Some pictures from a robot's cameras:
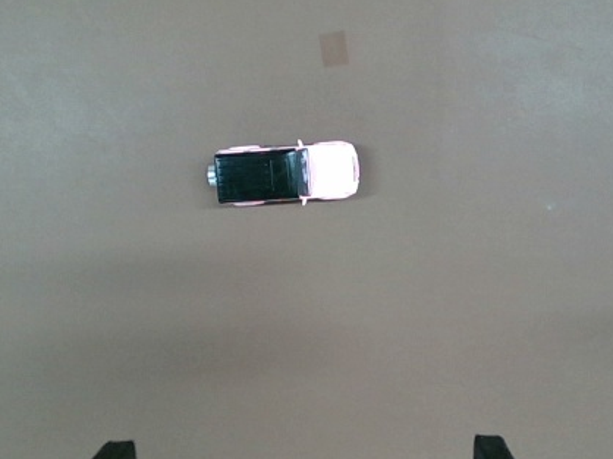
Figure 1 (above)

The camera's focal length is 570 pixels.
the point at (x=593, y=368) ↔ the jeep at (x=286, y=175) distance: 14in.
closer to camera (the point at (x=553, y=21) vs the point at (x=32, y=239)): The point at (x=553, y=21).
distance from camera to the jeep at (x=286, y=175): 20in.
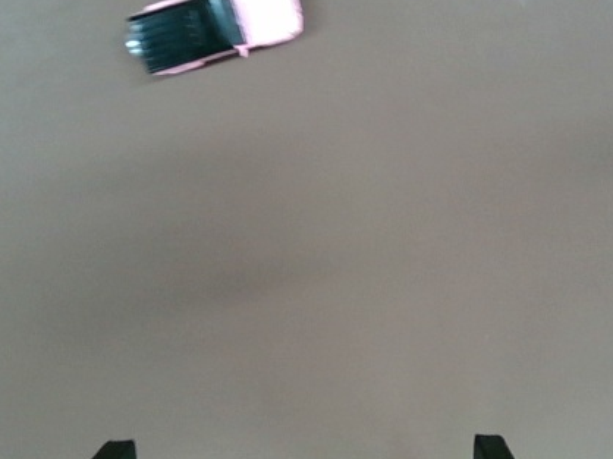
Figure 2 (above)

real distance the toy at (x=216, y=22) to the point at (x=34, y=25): 6in.
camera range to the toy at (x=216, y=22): 17in.
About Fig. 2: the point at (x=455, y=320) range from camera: 22in.
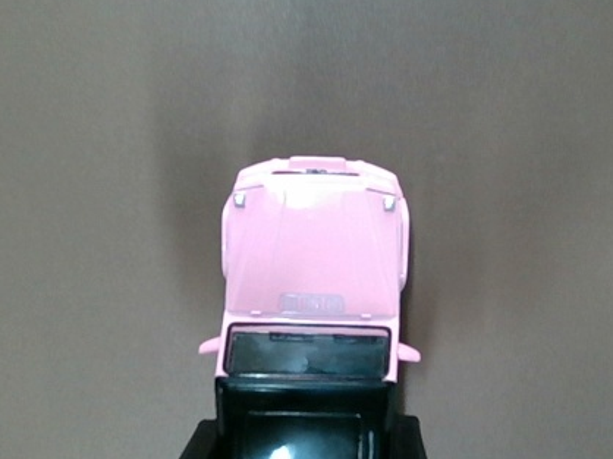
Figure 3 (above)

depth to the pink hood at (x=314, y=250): 6in.
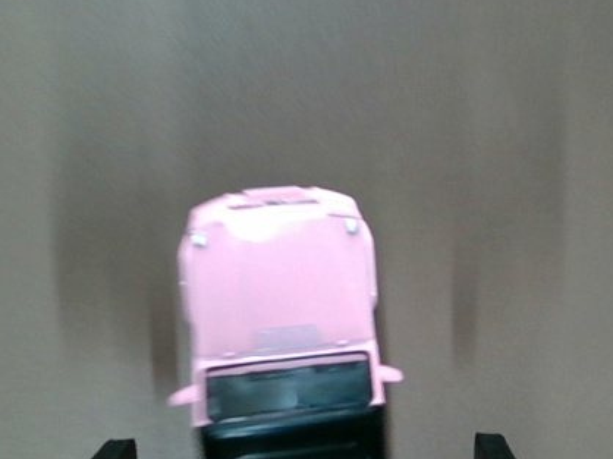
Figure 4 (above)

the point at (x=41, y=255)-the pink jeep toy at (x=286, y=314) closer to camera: The pink jeep toy at (x=286, y=314).
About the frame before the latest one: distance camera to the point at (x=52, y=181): 7in.
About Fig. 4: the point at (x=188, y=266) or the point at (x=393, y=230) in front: The point at (x=188, y=266).
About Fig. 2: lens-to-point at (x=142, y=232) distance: 21in.
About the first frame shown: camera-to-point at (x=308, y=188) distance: 20in.
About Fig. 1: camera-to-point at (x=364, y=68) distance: 20in.
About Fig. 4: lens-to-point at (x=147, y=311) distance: 7in.
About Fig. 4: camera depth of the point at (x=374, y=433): 5in.
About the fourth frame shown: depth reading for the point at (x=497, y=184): 7in.
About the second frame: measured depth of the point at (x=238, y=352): 23in.
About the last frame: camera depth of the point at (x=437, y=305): 7in.
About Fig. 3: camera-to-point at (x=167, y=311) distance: 7in.
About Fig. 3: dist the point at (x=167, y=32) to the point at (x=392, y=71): 3in.
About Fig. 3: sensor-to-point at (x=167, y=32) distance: 7in.
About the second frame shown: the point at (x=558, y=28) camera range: 18in.
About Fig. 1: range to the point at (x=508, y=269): 21in.
